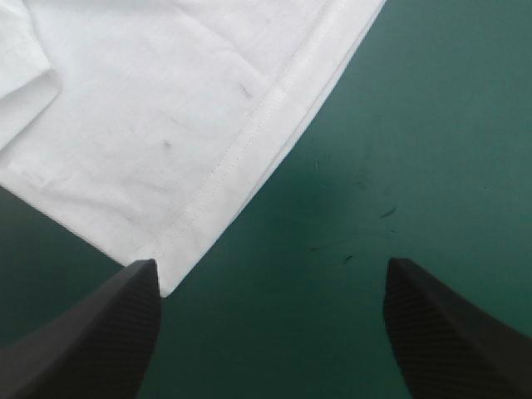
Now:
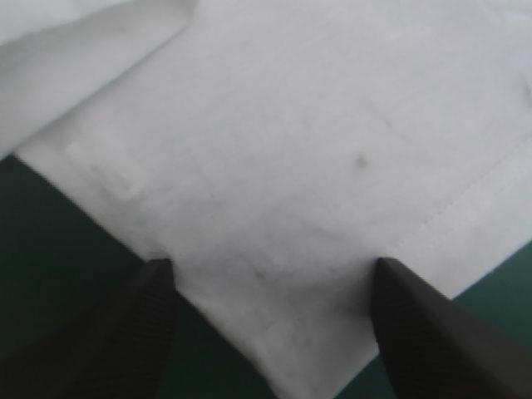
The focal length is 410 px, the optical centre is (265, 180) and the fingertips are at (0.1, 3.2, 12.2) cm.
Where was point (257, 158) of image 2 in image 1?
[111, 153]
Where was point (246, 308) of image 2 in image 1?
[125, 240]
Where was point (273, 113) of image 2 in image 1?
[113, 128]
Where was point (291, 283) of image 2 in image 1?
[148, 221]
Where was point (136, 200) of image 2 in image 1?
[48, 187]
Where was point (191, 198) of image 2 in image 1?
[80, 182]
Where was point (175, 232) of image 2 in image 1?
[74, 202]
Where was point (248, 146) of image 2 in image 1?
[105, 148]
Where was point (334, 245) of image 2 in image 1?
[166, 194]
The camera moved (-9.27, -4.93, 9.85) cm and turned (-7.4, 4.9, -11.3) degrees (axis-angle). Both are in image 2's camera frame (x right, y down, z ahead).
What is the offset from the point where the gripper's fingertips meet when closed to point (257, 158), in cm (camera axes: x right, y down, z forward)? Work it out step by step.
In image 1: (111, 153)
Lens distortion: small
Corrected for the turn = (111, 153) rotated by (7.4, -4.9, 11.3) degrees = (80, 62)
Shift in x = 80 - 257 = -177 px
Pixels from centre = 80 - 265 = -185 px
Depth = (focal length * move right - pixels from centre * move ahead) / shift = (410 * (-9.27) - (-185) * 9.85) / (-177) = (-3800.7 - (-1822.25)) / (-177) = -1978.45 / (-177) = 11.2 cm
Right of the camera = (x - centre x) * depth / focal length = (257 - 265) * 11.2 / 410 = -0.2 cm
Down from the camera = (y - centre y) * depth / focal length = (158 - 180) * 11.2 / 410 = -0.6 cm
From the fingertips = (right, down, depth) - fingertips = (-0.2, -0.6, 11.2) - (0.1, 3.2, 12.2) = (-0.3, -3.8, -1.0) cm
Would the fingertips close on that exact spot? no
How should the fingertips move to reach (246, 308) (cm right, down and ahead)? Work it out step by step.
In image 1: (125, 240)
Lens distortion: small
Corrected for the turn = (125, 240) rotated by (7.4, -4.9, 11.3) degrees = (82, 155)
Shift in x = 82 - 246 = -164 px
Pixels from centre = 82 - 265 = -183 px
Depth = (focal length * move right - pixels from centre * move ahead) / shift = (410 * (-9.27) - (-183) * 9.85) / (-164) = (-3800.7 - (-1802.55)) / (-164) = -1998.15 / (-164) = 12.2 cm
Right of the camera = (x - centre x) * depth / focal length = (246 - 265) * 12.2 / 410 = -0.6 cm
Down from the camera = (y - centre y) * depth / focal length = (308 - 180) * 12.2 / 410 = 3.8 cm
From the fingertips = (right, down, depth) - fingertips = (-0.6, 3.8, 12.2) - (0.1, 3.2, 12.2) = (-0.7, 0.6, 0.0) cm
Would the fingertips close on that exact spot? yes
